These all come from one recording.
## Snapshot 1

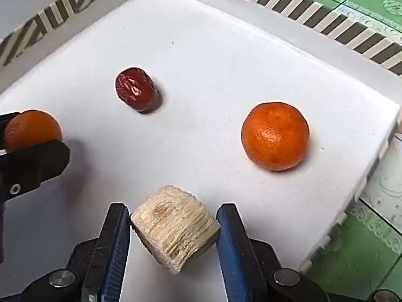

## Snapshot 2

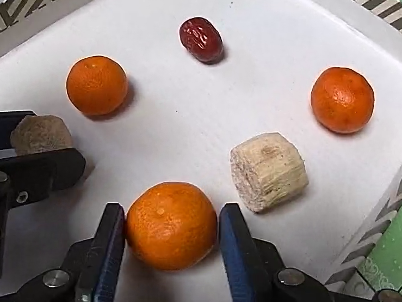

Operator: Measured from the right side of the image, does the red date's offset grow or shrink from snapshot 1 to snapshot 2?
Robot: Shrink.
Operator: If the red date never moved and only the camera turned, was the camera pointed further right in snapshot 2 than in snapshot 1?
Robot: No.
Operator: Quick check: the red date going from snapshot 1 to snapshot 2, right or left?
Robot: Right.
